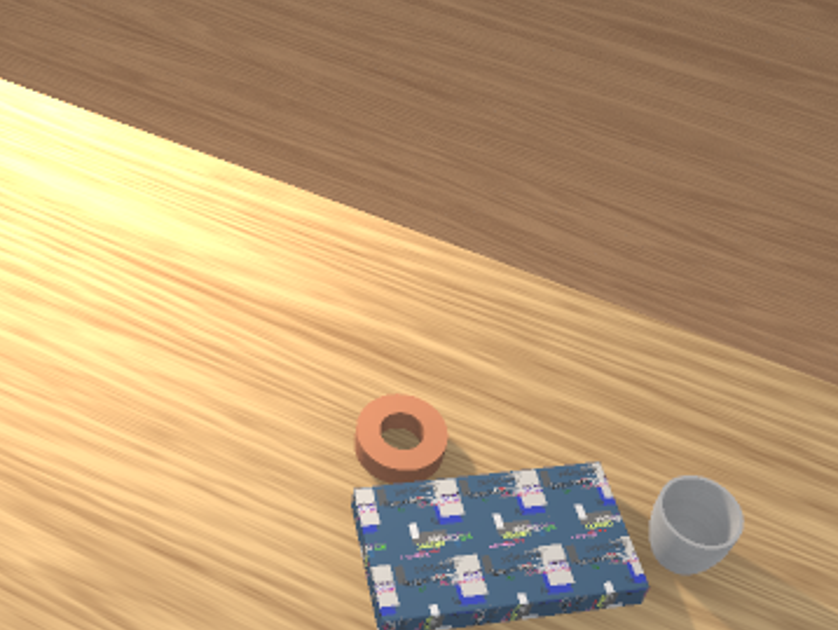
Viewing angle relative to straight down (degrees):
42°
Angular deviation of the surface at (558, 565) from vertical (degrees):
90°
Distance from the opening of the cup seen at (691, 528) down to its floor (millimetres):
46 millimetres
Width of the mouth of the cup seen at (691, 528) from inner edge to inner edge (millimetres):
50 millimetres
